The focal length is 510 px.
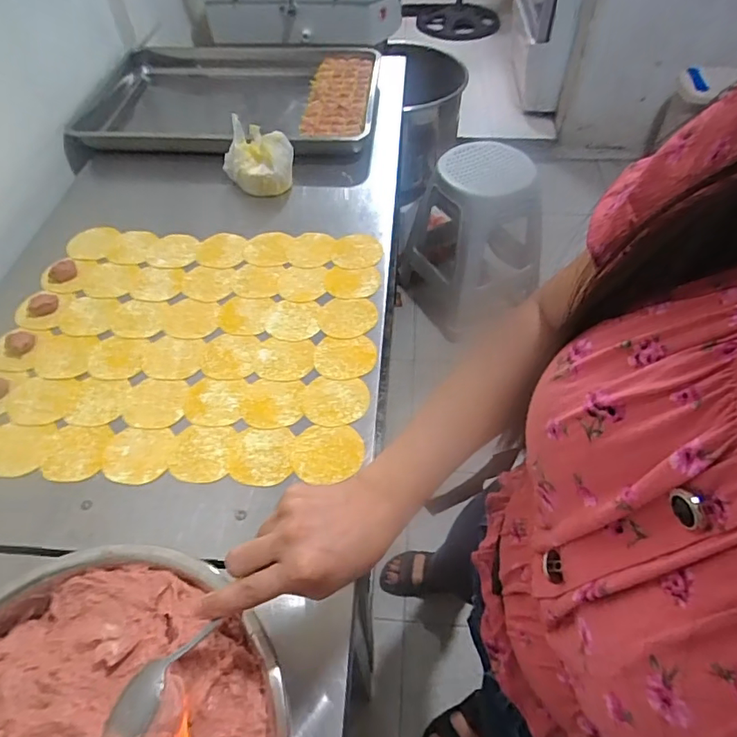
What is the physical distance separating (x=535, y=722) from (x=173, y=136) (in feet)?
3.385

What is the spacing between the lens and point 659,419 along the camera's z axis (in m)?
0.210

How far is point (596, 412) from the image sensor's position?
0.236 meters

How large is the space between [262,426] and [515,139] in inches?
72.77

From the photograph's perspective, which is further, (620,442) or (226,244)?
(226,244)

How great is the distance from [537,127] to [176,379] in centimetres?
196.4

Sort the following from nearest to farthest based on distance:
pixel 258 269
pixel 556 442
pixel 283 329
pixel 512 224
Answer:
pixel 556 442 < pixel 283 329 < pixel 258 269 < pixel 512 224

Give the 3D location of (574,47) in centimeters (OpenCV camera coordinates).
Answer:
(76.6, -119.4, 190.4)

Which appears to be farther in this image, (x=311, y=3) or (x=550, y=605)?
(x=311, y=3)

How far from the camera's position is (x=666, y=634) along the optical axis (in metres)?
0.193

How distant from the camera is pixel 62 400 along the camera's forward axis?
0.657 m

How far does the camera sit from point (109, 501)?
569 mm

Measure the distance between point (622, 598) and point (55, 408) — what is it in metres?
0.668

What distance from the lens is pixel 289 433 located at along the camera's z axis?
0.617m

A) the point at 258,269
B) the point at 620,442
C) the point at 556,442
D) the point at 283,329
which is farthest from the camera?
the point at 258,269

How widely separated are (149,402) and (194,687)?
38.3 centimetres

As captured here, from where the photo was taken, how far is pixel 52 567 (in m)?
0.422

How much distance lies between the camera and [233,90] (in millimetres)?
1221

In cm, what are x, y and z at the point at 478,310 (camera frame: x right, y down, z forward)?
(36.7, -19.2, 170.1)

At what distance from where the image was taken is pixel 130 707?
29.1 cm

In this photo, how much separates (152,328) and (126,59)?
0.825m

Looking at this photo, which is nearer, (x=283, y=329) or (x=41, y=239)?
(x=283, y=329)

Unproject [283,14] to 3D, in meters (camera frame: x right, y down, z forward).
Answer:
(-0.215, -0.895, 1.296)
